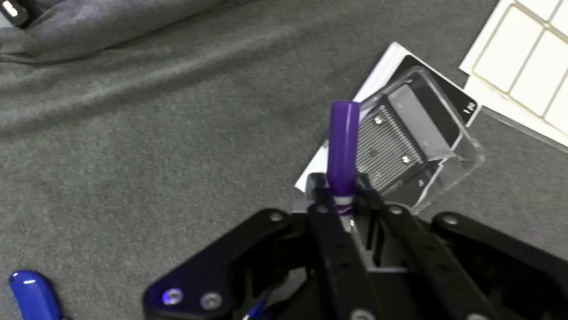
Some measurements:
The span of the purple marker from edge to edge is 1.3 cm.
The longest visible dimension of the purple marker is 5.0 cm.
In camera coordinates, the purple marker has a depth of 15.3 cm.
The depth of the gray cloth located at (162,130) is 34.8 cm.
